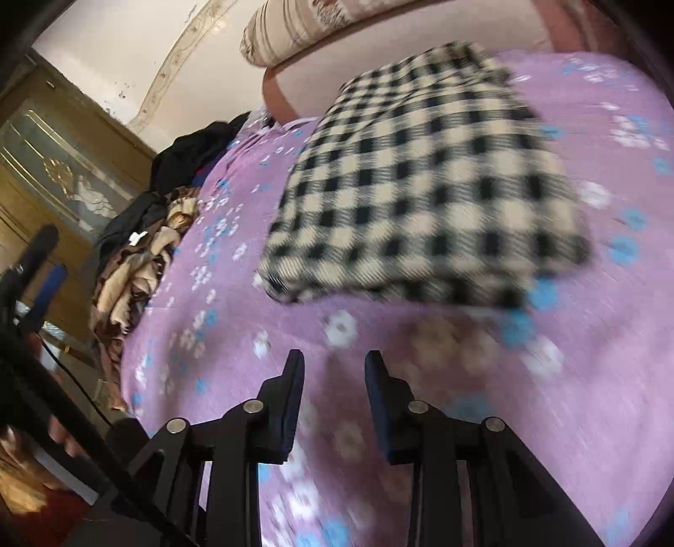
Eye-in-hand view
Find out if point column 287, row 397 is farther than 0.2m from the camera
No
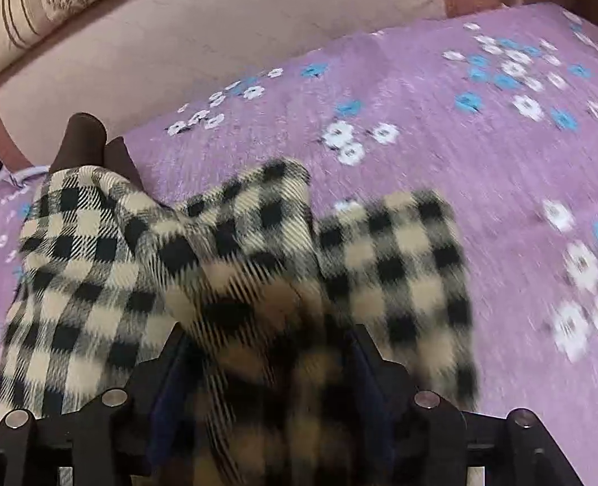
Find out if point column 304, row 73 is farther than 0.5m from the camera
No
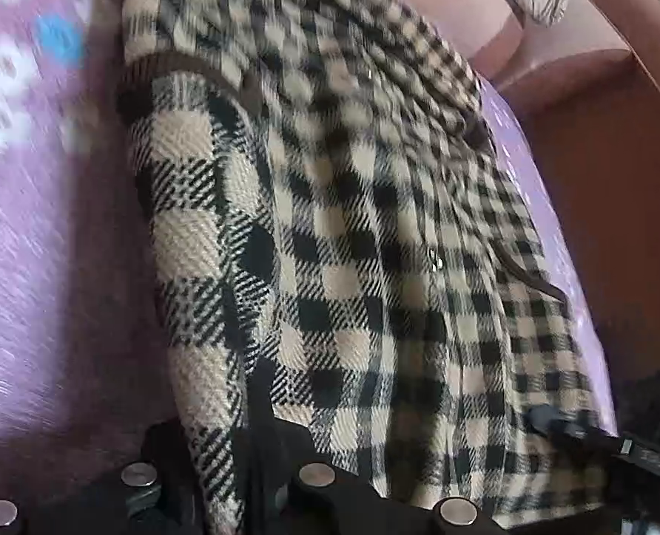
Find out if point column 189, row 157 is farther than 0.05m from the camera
Yes
